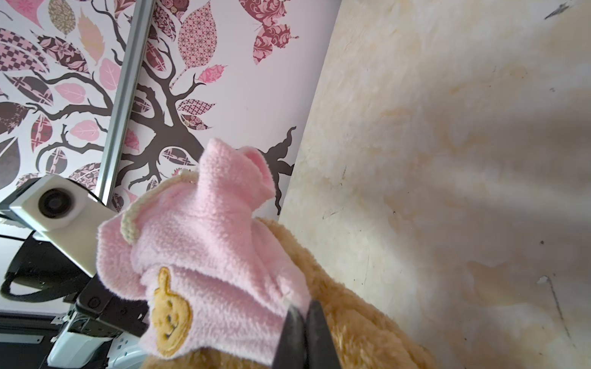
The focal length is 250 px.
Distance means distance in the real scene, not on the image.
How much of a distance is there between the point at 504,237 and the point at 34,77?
87.0 centimetres

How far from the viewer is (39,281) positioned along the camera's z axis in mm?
257

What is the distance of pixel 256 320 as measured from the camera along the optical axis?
9.7 centimetres

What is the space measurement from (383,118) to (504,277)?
9.16 inches

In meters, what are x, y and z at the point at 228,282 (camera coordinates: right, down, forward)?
(-0.026, 0.036, 0.104)

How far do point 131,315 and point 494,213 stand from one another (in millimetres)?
307

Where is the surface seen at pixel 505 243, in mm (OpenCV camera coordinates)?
(150, 39, 178)

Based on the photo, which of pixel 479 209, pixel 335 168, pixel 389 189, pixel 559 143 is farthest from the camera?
pixel 335 168

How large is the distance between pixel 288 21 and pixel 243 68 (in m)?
0.176

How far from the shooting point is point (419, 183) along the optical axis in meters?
0.265

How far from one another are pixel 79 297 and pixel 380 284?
0.276 metres

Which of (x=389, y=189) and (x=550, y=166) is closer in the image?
(x=550, y=166)

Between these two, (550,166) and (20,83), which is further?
(20,83)

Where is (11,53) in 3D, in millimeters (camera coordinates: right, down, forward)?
(-612, -266, 557)

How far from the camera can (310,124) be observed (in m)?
0.648

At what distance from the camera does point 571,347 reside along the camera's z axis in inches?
5.47

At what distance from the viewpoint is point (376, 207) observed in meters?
0.323

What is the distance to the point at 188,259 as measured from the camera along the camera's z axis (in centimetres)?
10.8

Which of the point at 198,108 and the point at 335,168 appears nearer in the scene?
the point at 335,168

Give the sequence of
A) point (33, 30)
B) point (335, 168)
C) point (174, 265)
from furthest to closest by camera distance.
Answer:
point (33, 30) > point (335, 168) > point (174, 265)

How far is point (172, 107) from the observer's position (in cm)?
65.9

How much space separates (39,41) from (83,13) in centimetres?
10.9

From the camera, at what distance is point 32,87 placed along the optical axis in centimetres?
57.9
